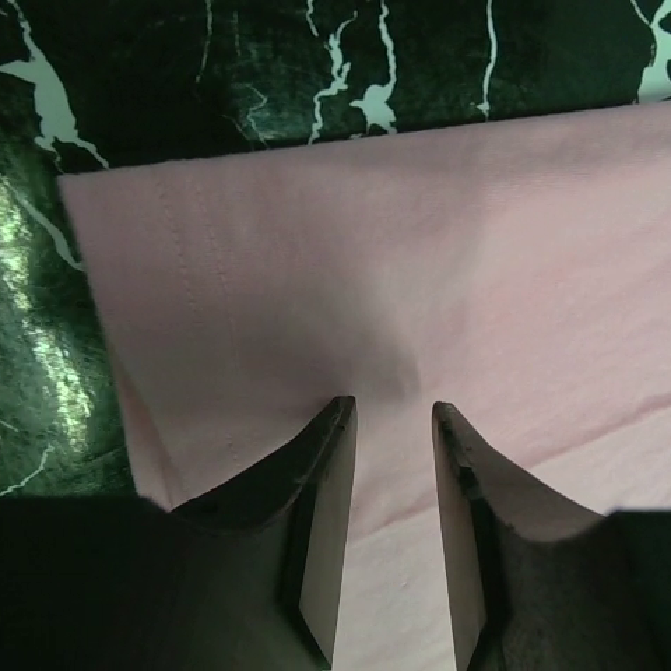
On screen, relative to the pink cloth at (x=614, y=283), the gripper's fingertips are lower.
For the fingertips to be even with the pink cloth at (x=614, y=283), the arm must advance 1.9 inches.
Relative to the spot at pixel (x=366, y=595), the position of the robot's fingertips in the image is higher.
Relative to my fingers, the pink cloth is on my right.
